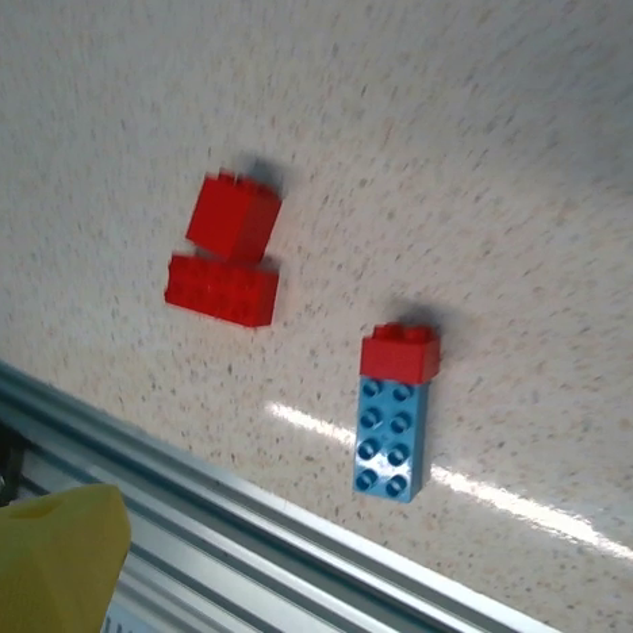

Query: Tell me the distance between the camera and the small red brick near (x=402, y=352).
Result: around 24.8 centimetres
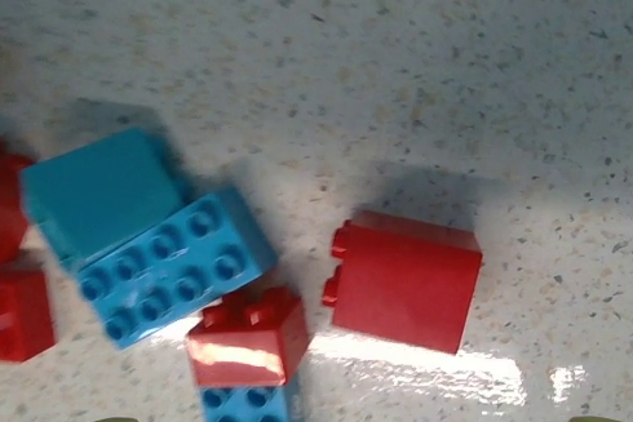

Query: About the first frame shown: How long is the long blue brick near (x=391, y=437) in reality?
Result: around 5.9 centimetres
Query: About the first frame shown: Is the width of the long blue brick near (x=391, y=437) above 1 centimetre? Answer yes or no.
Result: yes
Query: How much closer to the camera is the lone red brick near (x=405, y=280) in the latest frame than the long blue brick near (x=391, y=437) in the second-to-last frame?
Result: 12.0 centimetres
